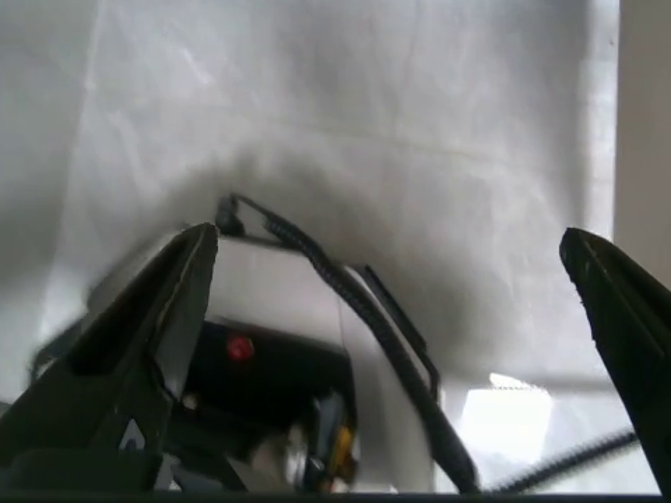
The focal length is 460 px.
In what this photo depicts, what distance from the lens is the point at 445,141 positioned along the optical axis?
0.73 metres

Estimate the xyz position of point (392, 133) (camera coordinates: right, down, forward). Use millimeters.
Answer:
(93, -194, 743)

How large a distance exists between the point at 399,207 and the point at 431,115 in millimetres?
159

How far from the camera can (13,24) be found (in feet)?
2.29

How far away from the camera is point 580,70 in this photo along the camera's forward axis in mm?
690

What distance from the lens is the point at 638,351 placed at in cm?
9.4

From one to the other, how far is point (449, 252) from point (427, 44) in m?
0.34

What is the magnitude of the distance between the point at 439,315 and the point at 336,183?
0.27m

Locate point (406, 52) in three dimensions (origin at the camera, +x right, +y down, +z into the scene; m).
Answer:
(0.116, -0.327, 0.741)

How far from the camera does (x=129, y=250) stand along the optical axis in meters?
0.82

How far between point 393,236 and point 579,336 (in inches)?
12.72

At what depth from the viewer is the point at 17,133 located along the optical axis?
735mm

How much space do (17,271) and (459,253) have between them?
731 millimetres

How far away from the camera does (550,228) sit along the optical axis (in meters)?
0.69

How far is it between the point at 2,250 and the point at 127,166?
0.772 feet

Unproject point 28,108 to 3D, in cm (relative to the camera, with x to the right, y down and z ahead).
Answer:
(-48.6, -22.8, 74.5)

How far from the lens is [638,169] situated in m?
0.48

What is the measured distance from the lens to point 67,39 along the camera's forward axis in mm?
788
